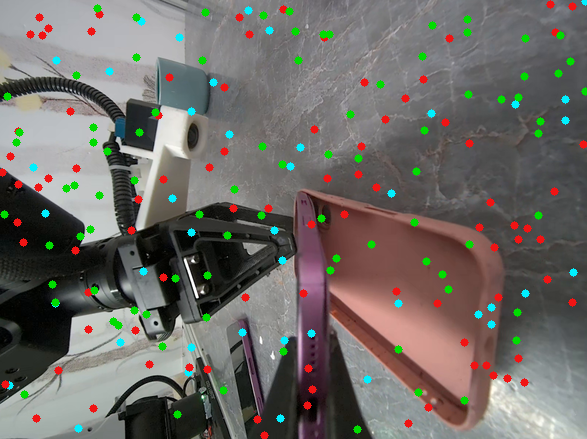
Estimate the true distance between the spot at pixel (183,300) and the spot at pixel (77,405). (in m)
As the crow flies, the spot at pixel (183,300) to the spot at pixel (77,405) is 0.796 m.

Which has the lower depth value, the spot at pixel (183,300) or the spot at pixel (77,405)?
Depth-wise, of the spot at pixel (183,300) and the spot at pixel (77,405), the nearer is the spot at pixel (183,300).

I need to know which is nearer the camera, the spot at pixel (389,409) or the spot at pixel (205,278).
Looking at the spot at pixel (389,409) and the spot at pixel (205,278), the camera sits closer to the spot at pixel (389,409).

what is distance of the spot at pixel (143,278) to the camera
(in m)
Judging by eye, the spot at pixel (143,278) is 0.169 m from the camera.

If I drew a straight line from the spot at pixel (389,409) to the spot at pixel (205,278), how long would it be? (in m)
The distance separating the spot at pixel (389,409) and the spot at pixel (205,278) is roughly 0.142 m.

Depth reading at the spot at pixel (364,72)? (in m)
Seen from the camera, the spot at pixel (364,72) lies at a depth of 0.150 m.

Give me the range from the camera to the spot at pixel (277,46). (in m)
The distance between the camera and the spot at pixel (277,46) comes out to 0.235 m.

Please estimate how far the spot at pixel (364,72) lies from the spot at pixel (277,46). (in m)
As the crow flies, the spot at pixel (364,72) to the spot at pixel (277,46) is 0.125 m.

